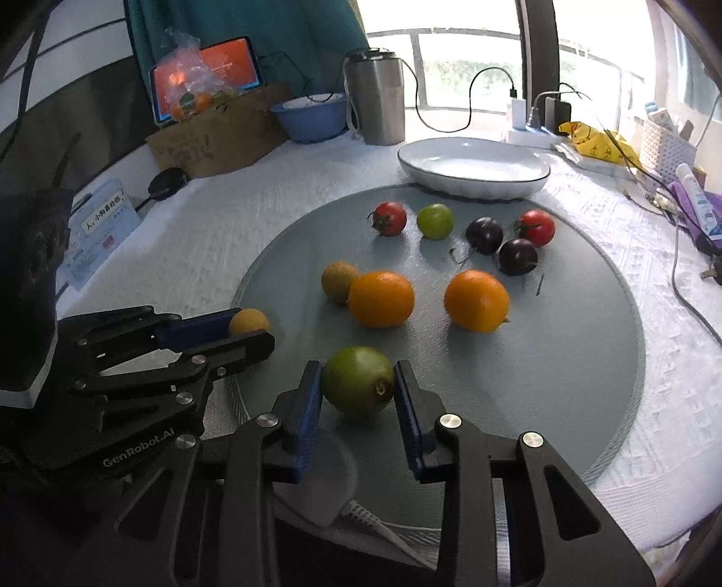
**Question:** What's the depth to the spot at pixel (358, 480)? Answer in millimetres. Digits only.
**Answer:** 106

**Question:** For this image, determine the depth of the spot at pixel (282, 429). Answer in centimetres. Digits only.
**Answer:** 7.6

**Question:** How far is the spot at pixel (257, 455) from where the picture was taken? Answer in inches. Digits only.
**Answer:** 2.5

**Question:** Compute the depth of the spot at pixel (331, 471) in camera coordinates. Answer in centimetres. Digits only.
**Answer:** 10.4

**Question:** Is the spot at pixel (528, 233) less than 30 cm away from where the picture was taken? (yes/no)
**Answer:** Yes.

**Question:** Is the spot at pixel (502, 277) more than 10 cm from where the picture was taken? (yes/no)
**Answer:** Yes.

